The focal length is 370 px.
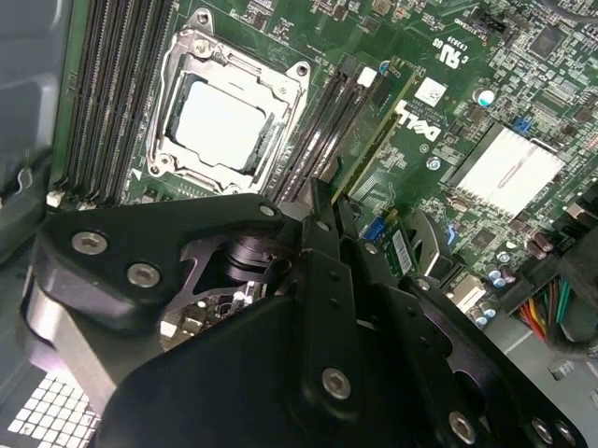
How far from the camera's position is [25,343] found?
0.080 meters

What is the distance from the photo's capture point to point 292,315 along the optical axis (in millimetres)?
86

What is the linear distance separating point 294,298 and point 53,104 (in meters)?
0.206

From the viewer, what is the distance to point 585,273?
201 mm

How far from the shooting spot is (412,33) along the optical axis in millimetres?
184

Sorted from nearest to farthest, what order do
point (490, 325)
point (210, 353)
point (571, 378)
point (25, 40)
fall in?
1. point (210, 353)
2. point (25, 40)
3. point (571, 378)
4. point (490, 325)

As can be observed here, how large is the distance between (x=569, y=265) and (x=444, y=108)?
0.384 feet

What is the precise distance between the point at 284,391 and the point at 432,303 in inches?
2.58

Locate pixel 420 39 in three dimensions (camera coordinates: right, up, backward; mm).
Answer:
(62, 92, -186)

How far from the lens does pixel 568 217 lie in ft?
0.756

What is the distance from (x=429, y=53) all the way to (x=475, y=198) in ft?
0.290

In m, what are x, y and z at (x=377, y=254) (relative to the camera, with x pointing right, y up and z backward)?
(0.028, -0.012, -0.131)

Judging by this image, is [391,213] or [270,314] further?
[391,213]

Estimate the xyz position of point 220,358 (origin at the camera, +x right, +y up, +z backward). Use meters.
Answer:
(-0.014, -0.025, -0.068)

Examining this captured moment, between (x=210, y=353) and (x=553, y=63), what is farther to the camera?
(x=553, y=63)

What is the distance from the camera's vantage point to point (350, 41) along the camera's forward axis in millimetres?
188

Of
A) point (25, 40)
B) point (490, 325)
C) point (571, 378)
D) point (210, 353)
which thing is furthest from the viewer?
point (490, 325)

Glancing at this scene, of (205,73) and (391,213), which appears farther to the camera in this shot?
(391,213)

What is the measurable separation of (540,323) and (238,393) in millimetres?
234

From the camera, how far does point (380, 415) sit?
0.070m

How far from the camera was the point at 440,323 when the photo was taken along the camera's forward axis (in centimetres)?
11.1

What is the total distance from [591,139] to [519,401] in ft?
0.613

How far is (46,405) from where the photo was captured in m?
0.210
